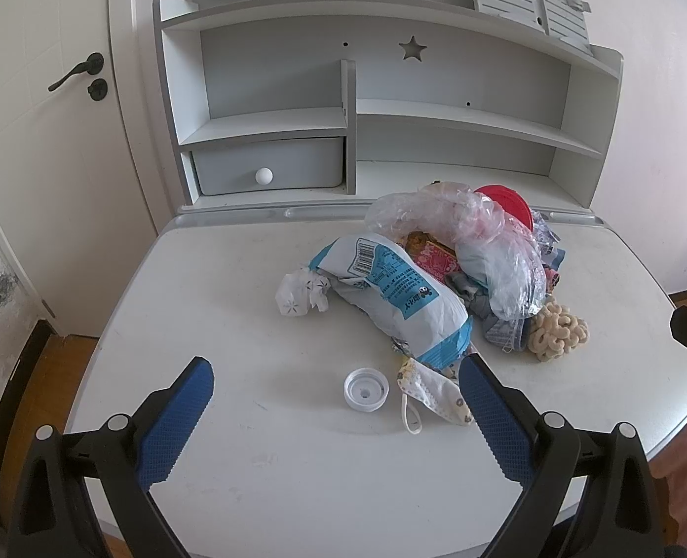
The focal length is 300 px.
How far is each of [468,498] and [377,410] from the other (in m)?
0.096

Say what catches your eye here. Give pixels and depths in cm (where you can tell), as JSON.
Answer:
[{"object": "face mask", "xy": [436, 390], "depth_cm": 19.4}, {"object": "white desk", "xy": [243, 471], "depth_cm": 16.6}, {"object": "white door", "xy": [36, 101]}, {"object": "tissue wad", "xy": [300, 293], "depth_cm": 25.2}, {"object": "blue-and-white snack bag", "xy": [399, 298], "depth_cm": 22.0}, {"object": "white bottle cap", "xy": [366, 390], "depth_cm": 21.0}]

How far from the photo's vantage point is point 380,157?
547 mm

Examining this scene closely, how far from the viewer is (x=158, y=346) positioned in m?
0.236

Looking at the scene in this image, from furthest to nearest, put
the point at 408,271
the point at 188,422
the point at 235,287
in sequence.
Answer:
the point at 235,287 → the point at 408,271 → the point at 188,422

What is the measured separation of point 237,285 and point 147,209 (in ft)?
1.642

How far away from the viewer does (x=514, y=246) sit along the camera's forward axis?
0.773 feet

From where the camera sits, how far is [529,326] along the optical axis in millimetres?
228

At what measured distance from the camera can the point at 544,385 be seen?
211 mm

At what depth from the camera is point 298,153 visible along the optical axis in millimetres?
407

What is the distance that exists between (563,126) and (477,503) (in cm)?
71.2

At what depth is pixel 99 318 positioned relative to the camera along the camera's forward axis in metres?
0.846

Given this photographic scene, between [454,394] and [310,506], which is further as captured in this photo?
[454,394]

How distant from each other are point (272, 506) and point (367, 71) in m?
0.585

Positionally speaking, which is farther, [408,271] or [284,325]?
[284,325]

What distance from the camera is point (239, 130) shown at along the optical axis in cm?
38.7

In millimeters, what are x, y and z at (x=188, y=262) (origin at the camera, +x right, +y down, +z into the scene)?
(-182, -19, 325)

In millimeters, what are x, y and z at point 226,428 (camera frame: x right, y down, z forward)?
(-83, 109, 189)
